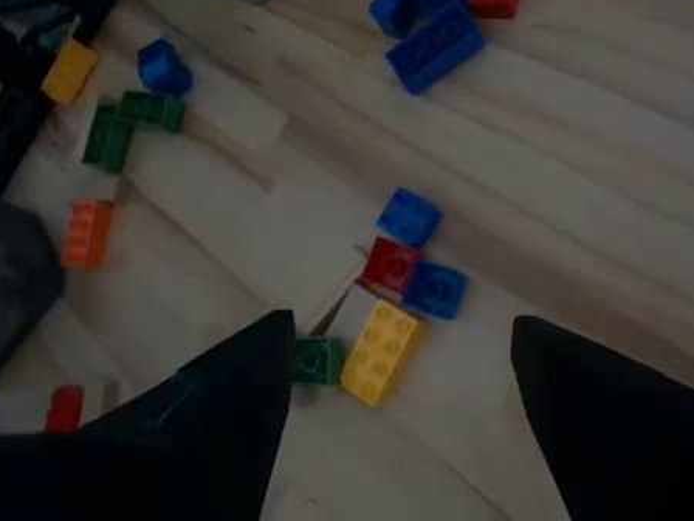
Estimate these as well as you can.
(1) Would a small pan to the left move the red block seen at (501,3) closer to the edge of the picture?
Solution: Yes.
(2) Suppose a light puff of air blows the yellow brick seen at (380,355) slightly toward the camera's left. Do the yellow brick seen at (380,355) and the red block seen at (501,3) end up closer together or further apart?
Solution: Further apart.
